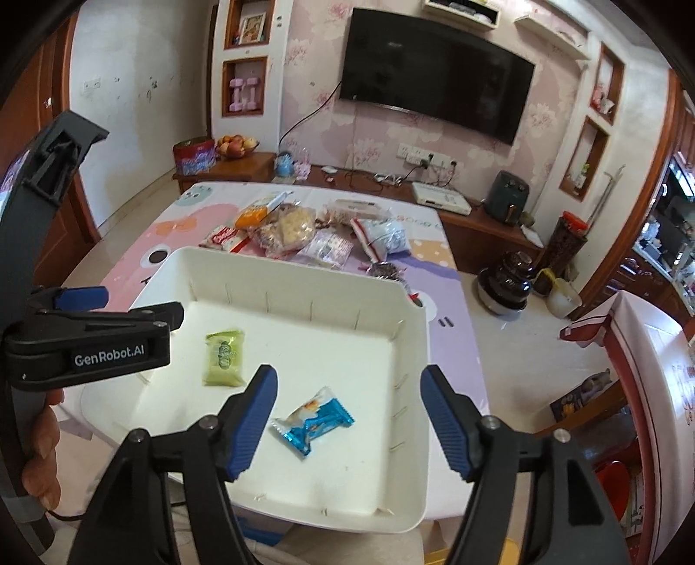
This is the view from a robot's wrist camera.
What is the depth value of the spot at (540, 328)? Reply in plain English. From where the picture was taken, the spot at (540, 328) is about 53.4 in away.
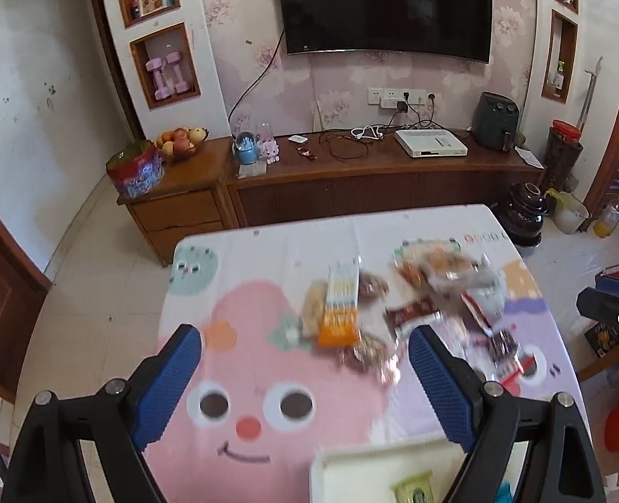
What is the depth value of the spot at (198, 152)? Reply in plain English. From where the picture was taken, the spot at (198, 152) is about 47.8 in away.
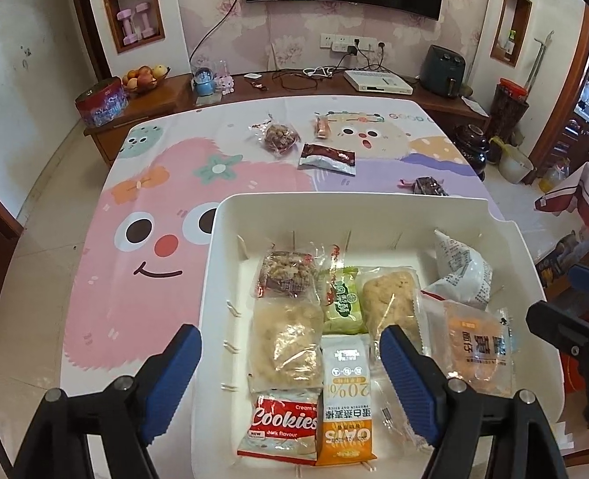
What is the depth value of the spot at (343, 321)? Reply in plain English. From where the picture was taken, the spot at (343, 321) is about 9.6 in away.
